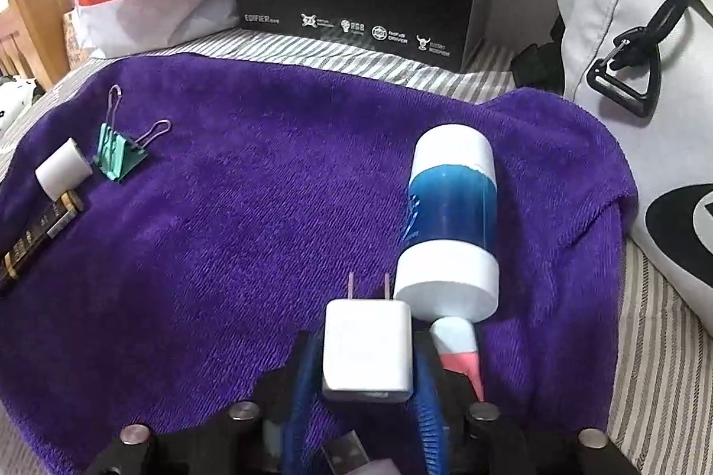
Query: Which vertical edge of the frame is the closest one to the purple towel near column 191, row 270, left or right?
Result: Left
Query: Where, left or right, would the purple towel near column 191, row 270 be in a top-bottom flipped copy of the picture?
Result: Left
